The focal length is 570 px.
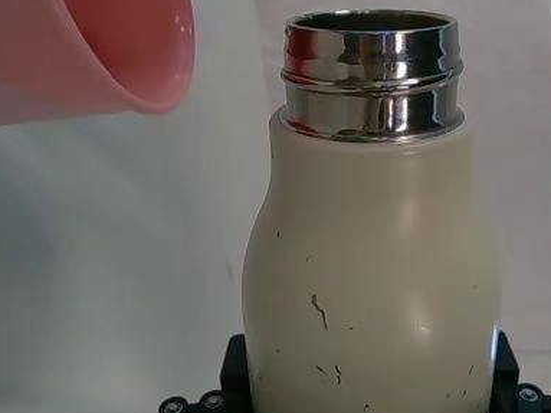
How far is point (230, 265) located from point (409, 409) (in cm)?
26.4

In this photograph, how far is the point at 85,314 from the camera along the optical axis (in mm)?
234

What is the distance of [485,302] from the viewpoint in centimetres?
13.9

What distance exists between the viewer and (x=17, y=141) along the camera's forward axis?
21.2 centimetres

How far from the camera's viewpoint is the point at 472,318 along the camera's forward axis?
13.7 centimetres

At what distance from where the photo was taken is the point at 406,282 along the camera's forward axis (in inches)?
4.98

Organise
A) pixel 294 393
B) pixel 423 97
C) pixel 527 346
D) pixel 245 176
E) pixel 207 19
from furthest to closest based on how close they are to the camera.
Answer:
1. pixel 527 346
2. pixel 245 176
3. pixel 207 19
4. pixel 294 393
5. pixel 423 97

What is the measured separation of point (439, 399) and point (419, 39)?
87 millimetres

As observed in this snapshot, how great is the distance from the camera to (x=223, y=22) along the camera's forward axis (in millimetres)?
462

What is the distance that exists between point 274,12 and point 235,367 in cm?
52.7

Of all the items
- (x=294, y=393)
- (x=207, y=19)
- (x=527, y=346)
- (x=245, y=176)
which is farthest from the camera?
(x=527, y=346)

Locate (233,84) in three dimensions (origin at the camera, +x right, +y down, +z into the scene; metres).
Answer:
(-0.033, -0.100, 0.466)

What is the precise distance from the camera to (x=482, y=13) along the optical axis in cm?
56.4

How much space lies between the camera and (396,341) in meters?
0.130

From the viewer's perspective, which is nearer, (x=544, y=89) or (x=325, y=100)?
(x=325, y=100)

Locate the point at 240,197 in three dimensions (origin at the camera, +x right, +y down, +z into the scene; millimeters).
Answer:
(-25, -7, 437)

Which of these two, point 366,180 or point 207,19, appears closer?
point 366,180

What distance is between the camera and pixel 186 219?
1.104ft

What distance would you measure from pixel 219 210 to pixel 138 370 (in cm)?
14.6

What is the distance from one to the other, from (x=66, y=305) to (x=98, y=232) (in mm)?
37

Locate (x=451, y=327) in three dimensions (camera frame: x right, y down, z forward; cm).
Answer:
(4.2, 2.9, 13.3)

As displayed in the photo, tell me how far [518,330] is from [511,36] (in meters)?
0.300
